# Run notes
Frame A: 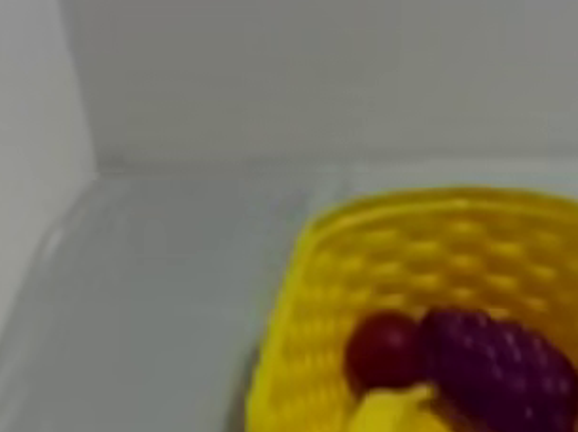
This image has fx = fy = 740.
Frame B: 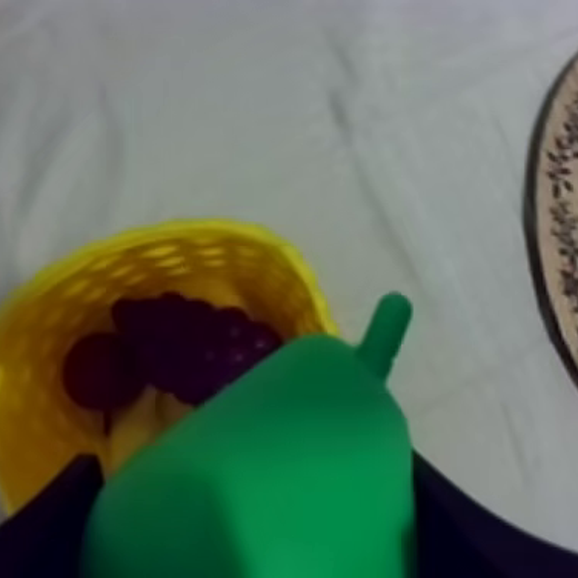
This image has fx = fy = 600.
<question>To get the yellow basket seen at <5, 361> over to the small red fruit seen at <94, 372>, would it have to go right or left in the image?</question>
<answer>right</answer>
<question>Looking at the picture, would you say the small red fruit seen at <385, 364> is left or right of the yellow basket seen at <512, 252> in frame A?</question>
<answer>left</answer>
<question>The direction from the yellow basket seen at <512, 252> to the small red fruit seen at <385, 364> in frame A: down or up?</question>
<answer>down</answer>
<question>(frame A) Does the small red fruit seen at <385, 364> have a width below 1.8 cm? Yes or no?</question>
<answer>no</answer>
